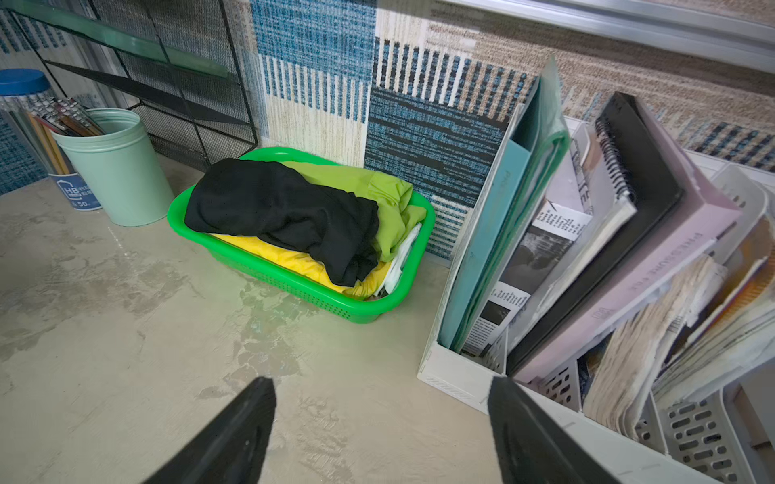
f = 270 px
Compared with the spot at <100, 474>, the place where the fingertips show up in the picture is higher.
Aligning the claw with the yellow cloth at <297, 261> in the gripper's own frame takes 117 millimeters to the left and 97 millimeters down.
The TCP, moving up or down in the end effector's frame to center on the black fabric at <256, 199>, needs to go 28 millimeters down.
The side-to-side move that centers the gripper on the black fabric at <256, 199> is 172 millimeters to the left.
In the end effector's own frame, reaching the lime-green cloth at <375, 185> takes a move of 17 millimeters to the left, 39 millimeters down and 384 millimeters forward.
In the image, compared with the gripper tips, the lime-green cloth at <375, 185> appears higher.
